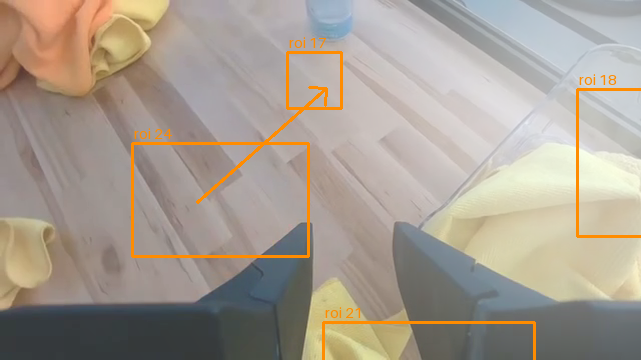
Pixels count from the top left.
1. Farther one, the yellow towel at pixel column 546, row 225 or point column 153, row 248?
point column 153, row 248
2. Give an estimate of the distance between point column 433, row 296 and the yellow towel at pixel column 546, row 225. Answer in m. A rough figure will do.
0.18
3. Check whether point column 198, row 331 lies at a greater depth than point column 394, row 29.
no
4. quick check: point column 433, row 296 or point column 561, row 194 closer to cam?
point column 433, row 296
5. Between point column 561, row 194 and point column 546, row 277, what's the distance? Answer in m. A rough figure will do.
0.06
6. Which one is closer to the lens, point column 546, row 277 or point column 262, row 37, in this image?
point column 546, row 277
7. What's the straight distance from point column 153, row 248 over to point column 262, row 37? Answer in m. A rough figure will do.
0.30
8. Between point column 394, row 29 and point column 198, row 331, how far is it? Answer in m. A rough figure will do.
0.46
